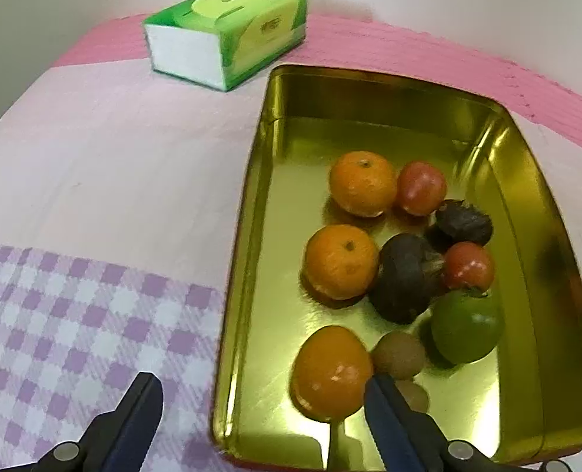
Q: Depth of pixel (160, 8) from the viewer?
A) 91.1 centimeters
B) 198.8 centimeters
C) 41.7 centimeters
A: C
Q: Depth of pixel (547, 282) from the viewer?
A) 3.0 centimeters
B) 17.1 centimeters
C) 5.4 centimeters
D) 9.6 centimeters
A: B
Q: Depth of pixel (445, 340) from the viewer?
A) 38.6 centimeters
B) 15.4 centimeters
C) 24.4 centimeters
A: B
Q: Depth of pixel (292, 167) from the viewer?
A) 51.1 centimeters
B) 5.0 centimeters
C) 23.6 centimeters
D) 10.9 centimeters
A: C
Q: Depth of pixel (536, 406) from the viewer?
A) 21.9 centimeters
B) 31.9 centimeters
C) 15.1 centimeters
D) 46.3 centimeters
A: C
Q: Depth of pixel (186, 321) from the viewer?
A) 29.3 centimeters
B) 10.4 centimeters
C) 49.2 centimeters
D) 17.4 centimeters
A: D
